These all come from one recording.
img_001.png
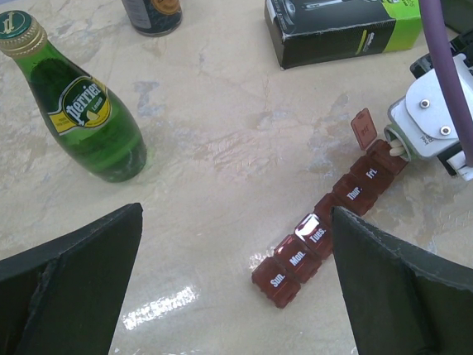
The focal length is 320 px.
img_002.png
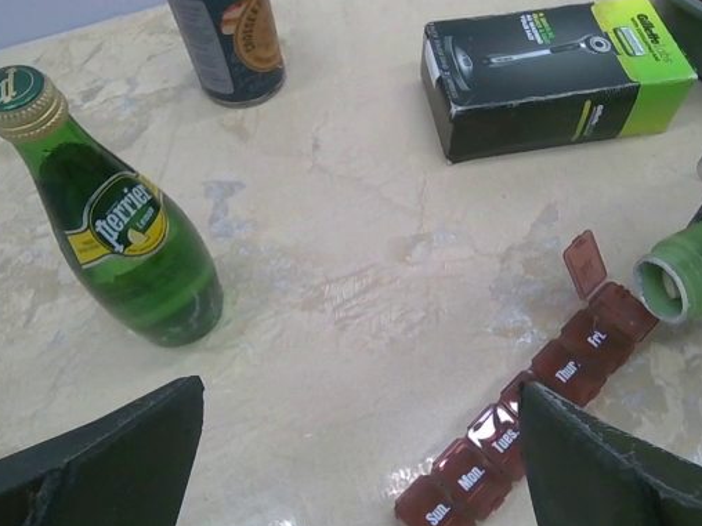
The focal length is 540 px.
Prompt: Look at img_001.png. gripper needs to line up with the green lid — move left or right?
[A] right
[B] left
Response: [B] left

